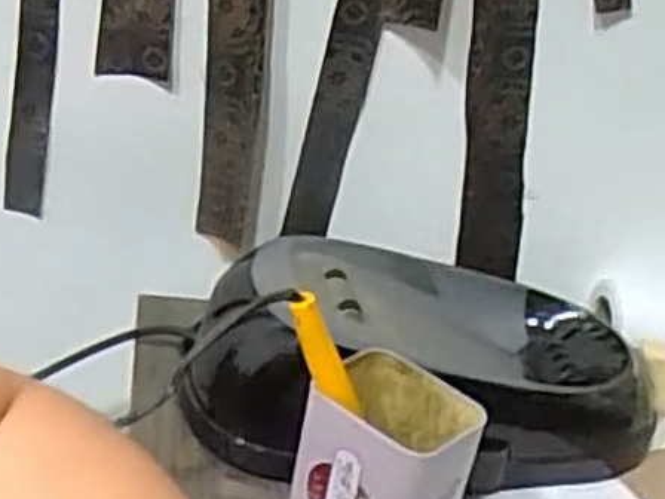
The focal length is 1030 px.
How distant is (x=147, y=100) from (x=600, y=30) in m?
0.293

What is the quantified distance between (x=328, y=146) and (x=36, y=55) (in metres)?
0.199

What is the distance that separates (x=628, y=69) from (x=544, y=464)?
259mm

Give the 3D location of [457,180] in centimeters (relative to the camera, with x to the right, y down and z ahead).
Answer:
(8.3, -4.7, 69.2)

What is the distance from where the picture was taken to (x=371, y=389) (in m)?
0.556

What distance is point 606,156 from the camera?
2.364 ft

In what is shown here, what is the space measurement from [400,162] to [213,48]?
0.487ft

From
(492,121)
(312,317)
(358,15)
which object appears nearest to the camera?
(312,317)

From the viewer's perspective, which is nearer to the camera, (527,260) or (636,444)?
(636,444)

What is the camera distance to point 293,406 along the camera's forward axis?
593 millimetres

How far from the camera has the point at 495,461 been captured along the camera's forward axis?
63.1 centimetres

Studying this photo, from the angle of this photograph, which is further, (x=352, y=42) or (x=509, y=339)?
(x=509, y=339)

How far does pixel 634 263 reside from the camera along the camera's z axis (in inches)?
29.86

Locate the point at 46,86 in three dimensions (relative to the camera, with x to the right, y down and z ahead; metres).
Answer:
(-0.183, -0.104, 0.637)

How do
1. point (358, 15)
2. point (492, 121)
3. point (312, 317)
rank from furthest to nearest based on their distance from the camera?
1. point (492, 121)
2. point (358, 15)
3. point (312, 317)

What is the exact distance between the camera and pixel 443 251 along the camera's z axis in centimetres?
70.9

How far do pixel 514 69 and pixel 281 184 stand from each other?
0.207 meters

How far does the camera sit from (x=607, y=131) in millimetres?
709

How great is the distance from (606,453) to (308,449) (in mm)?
223

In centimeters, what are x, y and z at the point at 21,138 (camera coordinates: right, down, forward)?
(-20.5, -7.2, 65.7)

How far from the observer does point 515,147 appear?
70.2 centimetres

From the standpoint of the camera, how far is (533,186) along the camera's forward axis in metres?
0.723

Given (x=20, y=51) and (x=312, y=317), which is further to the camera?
(x=20, y=51)
